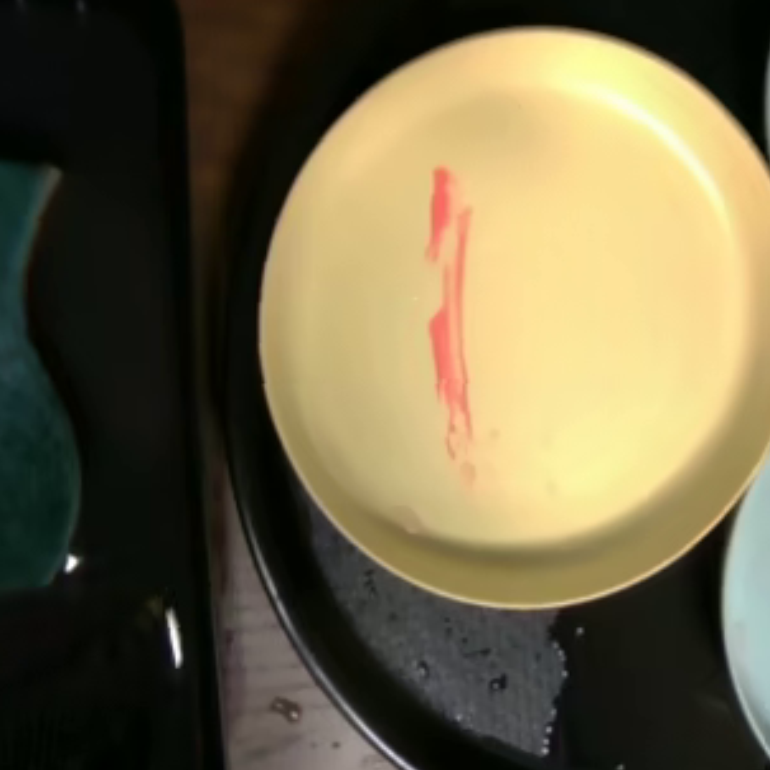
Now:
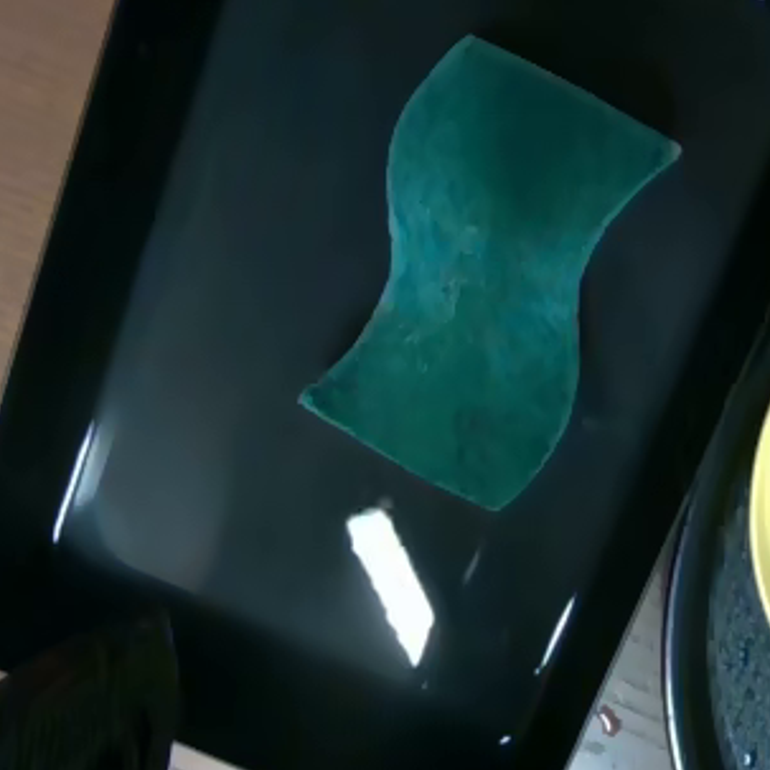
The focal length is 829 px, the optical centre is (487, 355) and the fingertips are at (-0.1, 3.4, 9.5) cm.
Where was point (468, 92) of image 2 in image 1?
out of view
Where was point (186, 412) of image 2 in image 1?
out of view
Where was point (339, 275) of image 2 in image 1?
out of view
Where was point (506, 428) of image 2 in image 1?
[11, 504]
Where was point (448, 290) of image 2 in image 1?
out of view
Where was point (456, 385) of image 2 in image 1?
out of view
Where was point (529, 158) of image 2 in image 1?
out of view
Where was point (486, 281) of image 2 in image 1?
out of view
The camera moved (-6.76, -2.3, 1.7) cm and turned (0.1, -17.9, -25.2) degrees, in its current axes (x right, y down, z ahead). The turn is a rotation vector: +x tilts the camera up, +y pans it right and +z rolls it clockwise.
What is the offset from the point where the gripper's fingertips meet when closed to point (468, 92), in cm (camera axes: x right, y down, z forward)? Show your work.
Match in image 1: out of view, so can't triangulate
Depth ≈ 22.3 cm
Right of the camera = (x - centre x) * depth / focal length = (468 - 487) * 22.3 / 829 = -0.5 cm
Down from the camera = (y - centre y) * depth / focal length = (92 - 355) * 22.3 / 829 = -7.1 cm
From the fingertips = (right, down, depth) - fingertips = (-0.5, -7.1, 22.3) - (-0.1, 3.4, 9.5) = (-0.4, -10.5, 12.8) cm
Would closing now pinch that exact spot? no
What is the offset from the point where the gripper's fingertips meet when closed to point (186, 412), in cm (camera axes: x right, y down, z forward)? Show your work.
Match in image 1: out of view, so can't triangulate
Depth ≈ 27.0 cm
Right of the camera = (x - centre x) * depth / focal length = (186 - 487) * 27.0 / 829 = -9.8 cm
Down from the camera = (y - centre y) * depth / focal length = (412 - 355) * 27.0 / 829 = 1.9 cm
From the fingertips = (right, down, depth) - fingertips = (-9.8, 1.9, 27.0) - (-0.1, 3.4, 9.5) = (-9.7, -1.5, 17.5) cm
Would closing now pinch that exact spot? no
